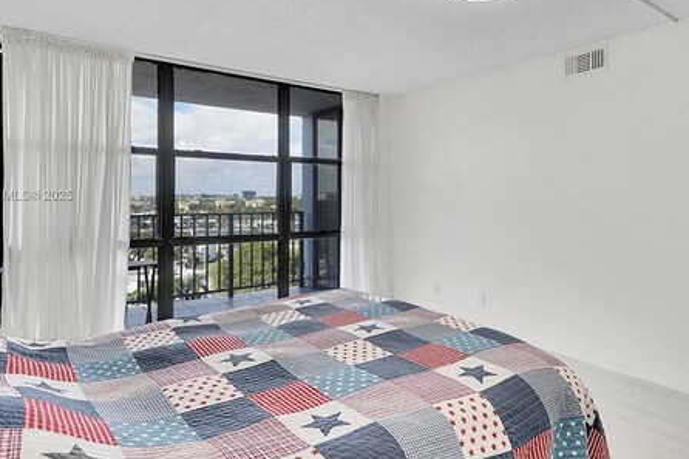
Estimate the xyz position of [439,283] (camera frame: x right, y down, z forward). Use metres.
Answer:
(0.97, 0.54, 4.84)

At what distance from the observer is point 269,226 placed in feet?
15.6

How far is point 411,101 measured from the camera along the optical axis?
5046 millimetres

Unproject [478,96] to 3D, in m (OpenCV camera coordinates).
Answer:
(1.25, -1.24, 4.30)

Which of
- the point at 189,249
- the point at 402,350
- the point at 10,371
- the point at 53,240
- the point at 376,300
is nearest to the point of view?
the point at 10,371

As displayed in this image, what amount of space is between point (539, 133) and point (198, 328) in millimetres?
2992

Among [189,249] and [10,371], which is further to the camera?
[189,249]

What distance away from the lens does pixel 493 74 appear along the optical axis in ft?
13.6

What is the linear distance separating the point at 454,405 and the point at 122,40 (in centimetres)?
335

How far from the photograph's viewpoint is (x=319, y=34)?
3259mm

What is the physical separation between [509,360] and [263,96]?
3.55 meters

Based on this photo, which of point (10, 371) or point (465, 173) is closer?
point (10, 371)

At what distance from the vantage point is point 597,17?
2889 mm

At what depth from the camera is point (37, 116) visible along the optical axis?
3467 mm

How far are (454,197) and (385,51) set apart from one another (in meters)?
1.63

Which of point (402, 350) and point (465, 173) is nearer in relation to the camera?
point (402, 350)

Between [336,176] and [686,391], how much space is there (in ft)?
11.5

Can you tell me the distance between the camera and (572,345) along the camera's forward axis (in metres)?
3.66

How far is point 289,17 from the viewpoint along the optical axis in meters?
2.96

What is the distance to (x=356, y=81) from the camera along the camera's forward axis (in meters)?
4.57

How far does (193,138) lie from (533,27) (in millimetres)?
2905

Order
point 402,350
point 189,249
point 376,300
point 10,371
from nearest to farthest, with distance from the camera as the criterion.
point 10,371 → point 402,350 → point 376,300 → point 189,249

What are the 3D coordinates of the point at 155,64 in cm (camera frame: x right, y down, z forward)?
(-157, -138, 398)
